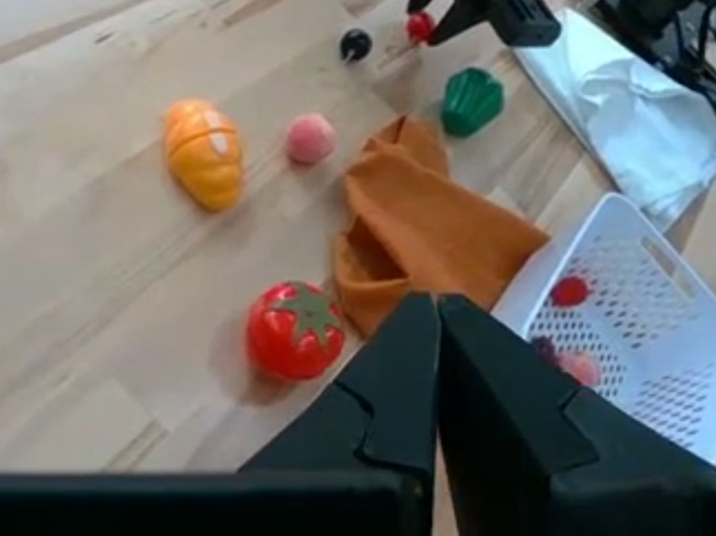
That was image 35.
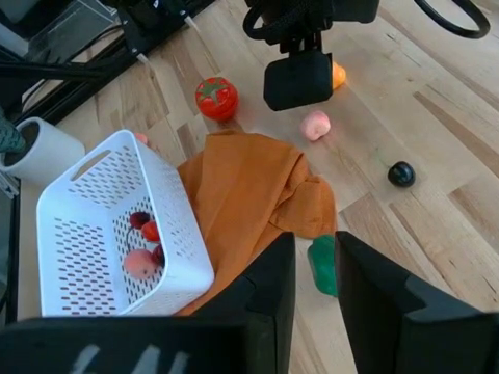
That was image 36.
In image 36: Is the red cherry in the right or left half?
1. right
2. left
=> 2. left
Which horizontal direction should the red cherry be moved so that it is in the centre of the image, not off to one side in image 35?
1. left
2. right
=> 1. left
